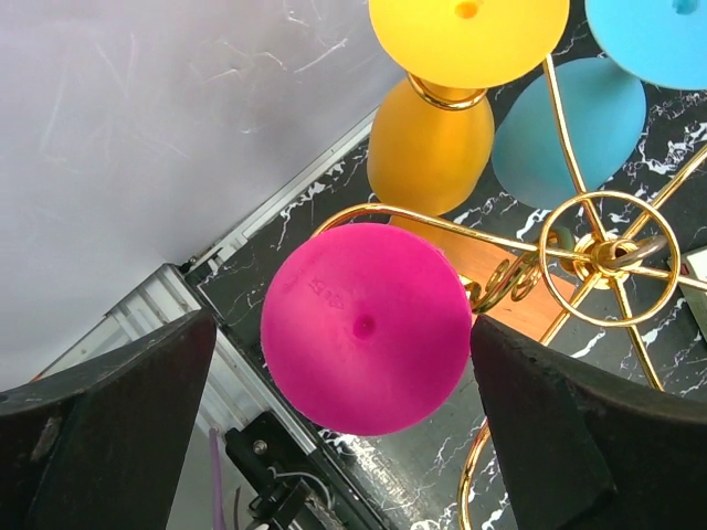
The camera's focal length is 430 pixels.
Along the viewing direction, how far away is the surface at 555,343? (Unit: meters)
0.477 m.
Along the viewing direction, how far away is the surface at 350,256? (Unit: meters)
0.155 m.
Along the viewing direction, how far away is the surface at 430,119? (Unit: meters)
0.226 m.
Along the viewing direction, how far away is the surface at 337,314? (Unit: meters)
0.157 m.
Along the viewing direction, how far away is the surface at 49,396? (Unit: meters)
0.076 m.
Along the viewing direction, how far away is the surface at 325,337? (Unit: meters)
0.156 m.
